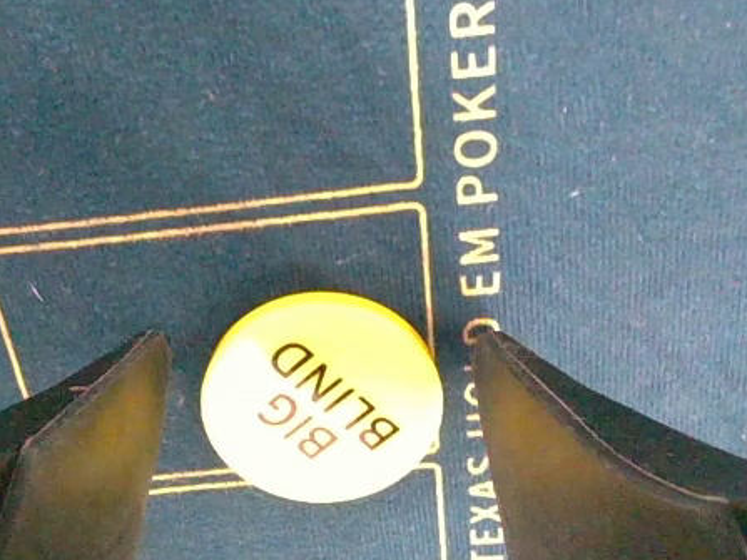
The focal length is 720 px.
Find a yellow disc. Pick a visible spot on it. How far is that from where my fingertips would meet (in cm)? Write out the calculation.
Where the fingertips would meet: at (325, 339), depth: about 14.9 cm
Yellow disc: at (320, 395), depth: about 13.7 cm
Forward = object depth - fingertip depth = 13.7 - 14.9 = -1.2 cm
Right of the fingertips: about -0.1 cm
Down from the fingertips: about 0.9 cm
Total distance = sqrt(forward^2 + right^2 + down^2) = sqrt((-1.2)^2 + (-0.1)^2 + 0.9^2) = 1.5 cm
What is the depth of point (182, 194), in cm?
13.7
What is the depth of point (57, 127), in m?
0.132
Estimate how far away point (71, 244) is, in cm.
14.1
